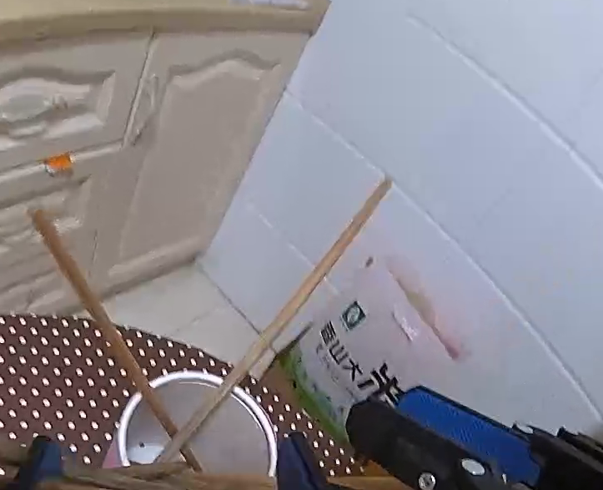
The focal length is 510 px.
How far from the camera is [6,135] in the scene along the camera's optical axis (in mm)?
613

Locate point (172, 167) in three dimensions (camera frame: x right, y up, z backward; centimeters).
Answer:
(-25.0, 15.7, -99.2)

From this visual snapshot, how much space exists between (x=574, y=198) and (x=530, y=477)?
796 mm

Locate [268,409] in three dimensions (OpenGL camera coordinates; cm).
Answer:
(-2.3, -12.6, -38.5)

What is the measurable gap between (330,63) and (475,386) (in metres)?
0.715

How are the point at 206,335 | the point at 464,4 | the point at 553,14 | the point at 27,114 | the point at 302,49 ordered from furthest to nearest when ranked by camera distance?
1. the point at 206,335
2. the point at 302,49
3. the point at 464,4
4. the point at 553,14
5. the point at 27,114

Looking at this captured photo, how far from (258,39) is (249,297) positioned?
2.273ft

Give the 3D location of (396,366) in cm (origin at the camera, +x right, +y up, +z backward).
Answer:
(18.0, -21.3, -91.9)

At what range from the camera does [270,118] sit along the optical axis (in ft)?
3.739

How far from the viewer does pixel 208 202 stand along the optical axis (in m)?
1.215

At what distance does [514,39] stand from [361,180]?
0.434 m

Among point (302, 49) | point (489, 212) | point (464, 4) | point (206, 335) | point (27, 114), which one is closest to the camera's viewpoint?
point (27, 114)

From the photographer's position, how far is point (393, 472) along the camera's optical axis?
137 mm

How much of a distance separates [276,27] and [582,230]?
2.143ft

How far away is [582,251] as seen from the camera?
2.704ft

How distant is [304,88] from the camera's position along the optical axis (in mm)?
1065

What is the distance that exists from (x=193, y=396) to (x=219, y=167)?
36.23 inches

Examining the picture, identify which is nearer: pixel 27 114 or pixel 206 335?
pixel 27 114

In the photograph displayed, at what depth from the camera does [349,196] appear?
108.9 centimetres

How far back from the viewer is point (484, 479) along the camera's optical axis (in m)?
0.116

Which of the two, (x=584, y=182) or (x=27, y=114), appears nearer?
(x=27, y=114)

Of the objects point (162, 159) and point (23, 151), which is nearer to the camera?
point (23, 151)

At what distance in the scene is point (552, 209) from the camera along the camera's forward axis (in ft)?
2.763
